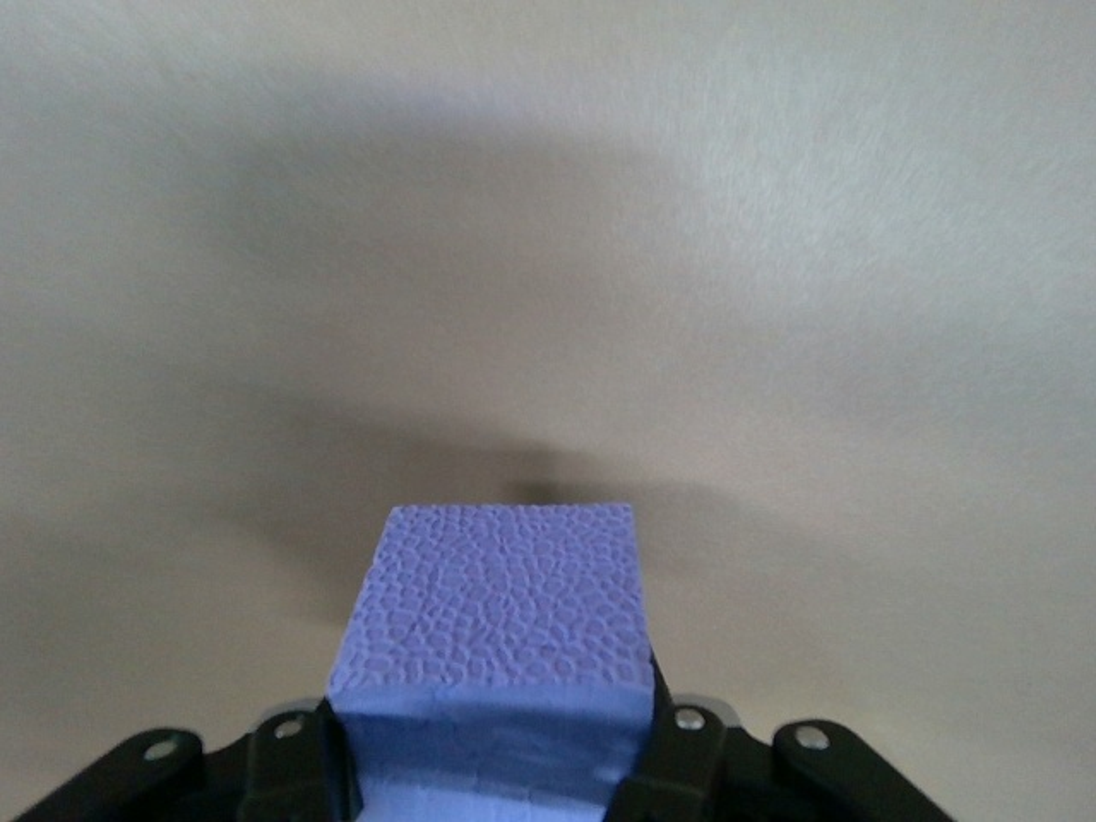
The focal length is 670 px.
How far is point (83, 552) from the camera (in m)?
0.218
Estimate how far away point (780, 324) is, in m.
0.184
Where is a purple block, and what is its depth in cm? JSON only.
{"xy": [492, 684], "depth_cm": 11.1}
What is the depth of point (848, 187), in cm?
17.1
